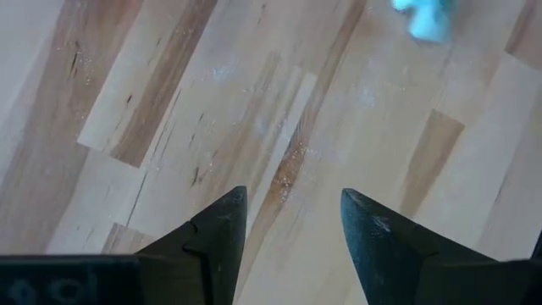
camera-to-pixel column 522, row 24 minus camera-to-pixel column 185, row 55?
A: 7.4cm B: 1.6cm C: 3.4cm D: 16.3cm
-> C
Give me the depth of pixel column 82, row 224.
A: 18.3cm B: 34.6cm
-> A
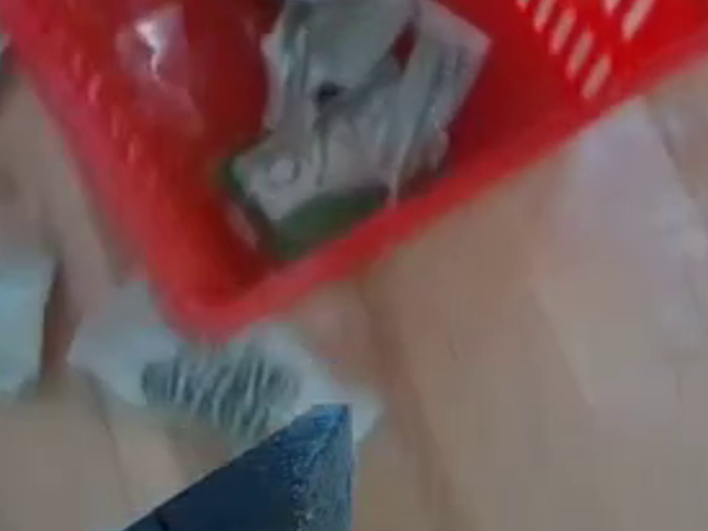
Give me the depth of pixel column 122, row 333.
A: 35.1cm B: 64.0cm C: 19.3cm D: 116.8cm
-> C
